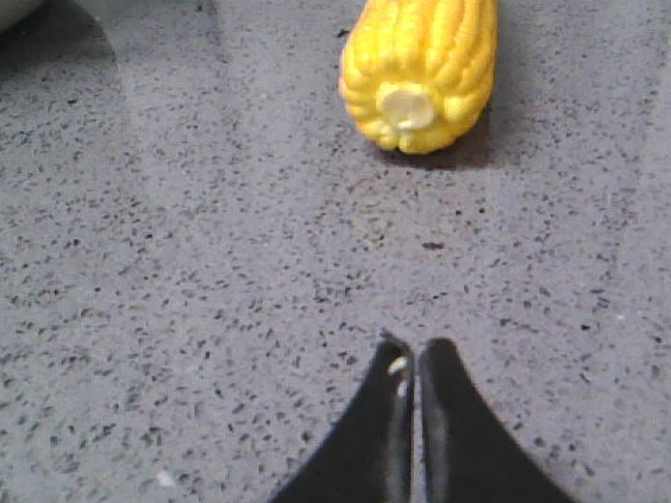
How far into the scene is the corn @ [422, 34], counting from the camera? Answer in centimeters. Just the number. 21.5
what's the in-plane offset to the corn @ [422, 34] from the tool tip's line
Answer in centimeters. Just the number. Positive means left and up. (-0.3, +4.4)
